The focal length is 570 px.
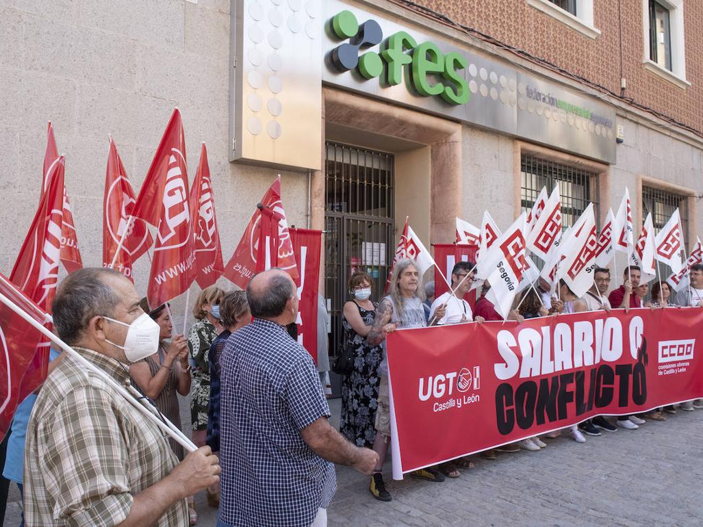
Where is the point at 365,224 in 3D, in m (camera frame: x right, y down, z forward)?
(0.20, -0.57, 8.47)

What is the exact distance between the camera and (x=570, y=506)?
4.15 meters

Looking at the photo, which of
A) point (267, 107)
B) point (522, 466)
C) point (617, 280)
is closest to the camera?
point (522, 466)

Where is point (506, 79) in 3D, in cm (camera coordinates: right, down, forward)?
(242, -287, 898)

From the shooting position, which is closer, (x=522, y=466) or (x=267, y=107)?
(x=522, y=466)

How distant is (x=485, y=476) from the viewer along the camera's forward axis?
4789 mm

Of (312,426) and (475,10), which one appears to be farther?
(475,10)

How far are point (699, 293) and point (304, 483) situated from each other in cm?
748

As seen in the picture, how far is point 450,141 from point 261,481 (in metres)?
6.84

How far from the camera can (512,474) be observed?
15.8ft

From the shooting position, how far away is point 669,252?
7274 millimetres

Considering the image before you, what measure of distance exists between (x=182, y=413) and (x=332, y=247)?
10.6 feet

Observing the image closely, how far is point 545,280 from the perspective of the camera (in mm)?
6572

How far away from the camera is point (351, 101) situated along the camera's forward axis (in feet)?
23.1

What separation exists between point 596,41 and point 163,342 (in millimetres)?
10465

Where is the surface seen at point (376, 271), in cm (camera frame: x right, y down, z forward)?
(36, 12, 851)

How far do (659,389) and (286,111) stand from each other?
535cm

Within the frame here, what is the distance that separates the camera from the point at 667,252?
7.27m

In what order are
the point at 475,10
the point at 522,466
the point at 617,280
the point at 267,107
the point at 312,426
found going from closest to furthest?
the point at 312,426 < the point at 522,466 < the point at 267,107 < the point at 475,10 < the point at 617,280

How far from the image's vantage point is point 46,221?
10.2 feet

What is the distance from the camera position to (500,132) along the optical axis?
903 centimetres

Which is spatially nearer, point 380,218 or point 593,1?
point 380,218

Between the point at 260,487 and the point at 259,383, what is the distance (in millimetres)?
441
